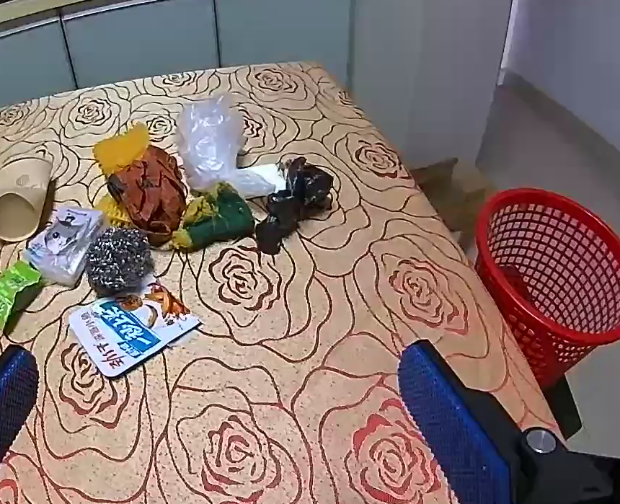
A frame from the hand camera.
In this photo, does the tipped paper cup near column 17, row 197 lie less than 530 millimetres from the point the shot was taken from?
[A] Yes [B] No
A
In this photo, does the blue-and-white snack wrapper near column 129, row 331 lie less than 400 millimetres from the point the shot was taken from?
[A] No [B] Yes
B
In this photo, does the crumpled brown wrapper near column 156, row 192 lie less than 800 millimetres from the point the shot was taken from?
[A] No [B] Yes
B
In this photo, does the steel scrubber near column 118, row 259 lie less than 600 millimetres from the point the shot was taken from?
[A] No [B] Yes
B
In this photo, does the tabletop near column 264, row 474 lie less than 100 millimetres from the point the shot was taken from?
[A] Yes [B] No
B
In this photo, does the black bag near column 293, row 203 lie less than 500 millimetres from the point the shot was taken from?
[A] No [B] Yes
B
